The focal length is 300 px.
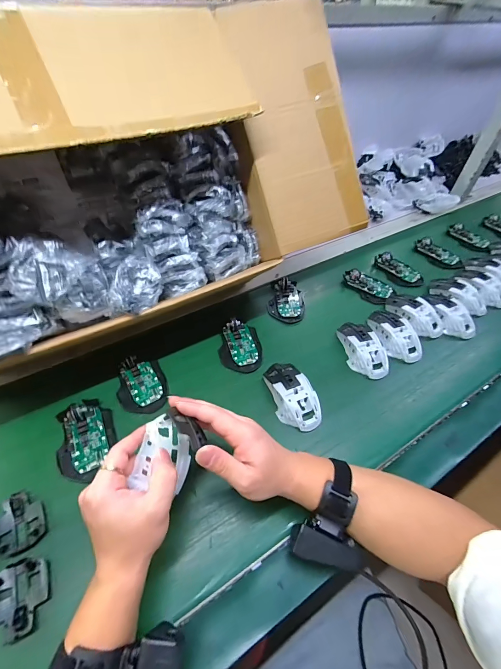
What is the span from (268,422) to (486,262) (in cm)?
61.5

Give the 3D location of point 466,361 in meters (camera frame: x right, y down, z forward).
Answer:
(0.376, 0.047, 0.528)

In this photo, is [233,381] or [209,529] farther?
[233,381]

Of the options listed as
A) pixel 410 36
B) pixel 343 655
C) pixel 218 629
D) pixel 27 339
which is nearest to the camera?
pixel 218 629

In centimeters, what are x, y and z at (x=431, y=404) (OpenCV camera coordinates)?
(28.6, 11.1, 47.9)

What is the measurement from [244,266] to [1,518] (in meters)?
0.465

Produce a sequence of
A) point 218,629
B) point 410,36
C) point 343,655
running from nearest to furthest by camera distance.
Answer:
point 218,629 < point 343,655 < point 410,36

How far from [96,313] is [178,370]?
0.153 meters

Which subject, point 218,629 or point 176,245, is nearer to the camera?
point 218,629

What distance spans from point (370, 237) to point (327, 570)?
71.8 cm

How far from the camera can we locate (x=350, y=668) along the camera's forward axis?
40.0 centimetres

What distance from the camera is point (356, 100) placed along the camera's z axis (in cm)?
120.7

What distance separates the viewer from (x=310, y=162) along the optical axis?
0.479 metres

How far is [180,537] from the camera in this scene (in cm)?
35.5

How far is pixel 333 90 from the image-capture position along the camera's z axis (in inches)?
18.46

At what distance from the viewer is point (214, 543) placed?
35.8cm

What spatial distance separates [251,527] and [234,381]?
0.204m

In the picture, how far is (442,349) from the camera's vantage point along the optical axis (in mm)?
541

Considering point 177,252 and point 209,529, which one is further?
point 177,252

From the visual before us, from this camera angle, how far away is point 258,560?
35.0cm

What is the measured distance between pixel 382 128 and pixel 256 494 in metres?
1.400

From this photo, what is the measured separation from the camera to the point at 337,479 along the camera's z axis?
1.120ft

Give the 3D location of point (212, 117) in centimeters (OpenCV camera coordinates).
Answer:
(-4.7, -26.8, 37.5)
